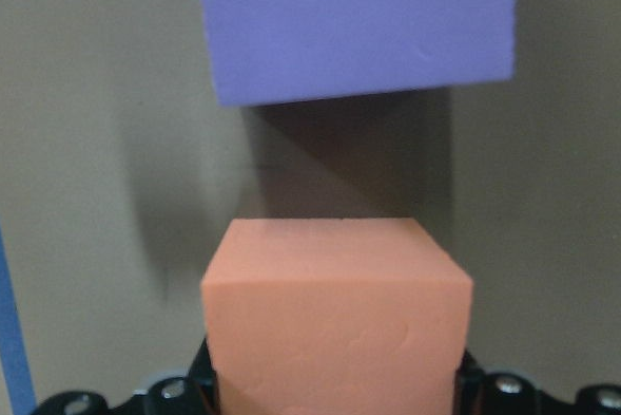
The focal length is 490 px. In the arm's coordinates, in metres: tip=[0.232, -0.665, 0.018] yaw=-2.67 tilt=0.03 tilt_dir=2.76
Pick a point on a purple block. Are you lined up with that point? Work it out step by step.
Purple block: at (296, 32)
Spot straight below the gripper: (327, 337)
Gap right in the image ≈ -0.010 m
Gap up in the image ≈ 0.087 m
Image right, in the arm's axes = (cos(yaw), sin(yaw)) = (cos(-2.67), sin(-2.67)) = (-0.891, -0.454)
Image up, in the arm's axes = (-sin(yaw), cos(yaw)) = (0.454, -0.891)
Move = gap right * image right + gap up * image up = -0.010 * (-0.891, -0.454) + 0.087 * (0.454, -0.891) = (0.048, -0.073) m
Goal = tip + move = (0.232, -0.665) + (0.048, -0.073) = (0.280, -0.738) m
Length of the move = sqrt(0.048^2 + (-0.073)^2) = 0.087 m
Lined up (within 0.02 m)? 0.087 >= 0.02, so no
